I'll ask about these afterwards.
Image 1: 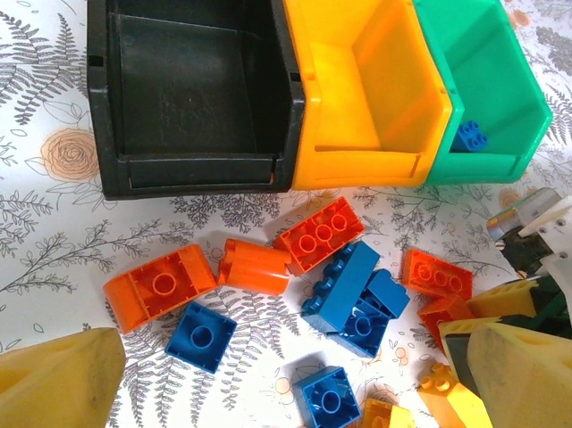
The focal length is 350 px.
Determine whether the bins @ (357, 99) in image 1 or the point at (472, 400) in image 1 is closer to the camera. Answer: In the depth comparison of the bins @ (357, 99) in image 1 and the point at (472, 400) in image 1, the closer one is the point at (472, 400) in image 1.
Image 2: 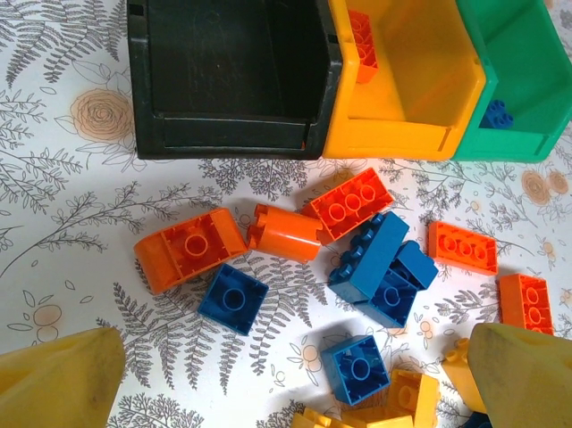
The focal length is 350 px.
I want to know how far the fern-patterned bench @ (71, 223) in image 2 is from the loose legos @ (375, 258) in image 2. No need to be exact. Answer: Measured point to point, the fern-patterned bench @ (71, 223) in image 2 and the loose legos @ (375, 258) in image 2 are 19cm apart.
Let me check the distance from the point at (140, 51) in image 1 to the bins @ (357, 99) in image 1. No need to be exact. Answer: The distance of the point at (140, 51) in image 1 from the bins @ (357, 99) in image 1 is about 19cm.
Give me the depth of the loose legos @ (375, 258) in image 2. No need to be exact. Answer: The loose legos @ (375, 258) in image 2 sits 23cm from the camera.
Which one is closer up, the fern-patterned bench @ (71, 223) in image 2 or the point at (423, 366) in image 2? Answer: Between the fern-patterned bench @ (71, 223) in image 2 and the point at (423, 366) in image 2, the one closer to the camera is the fern-patterned bench @ (71, 223) in image 2.
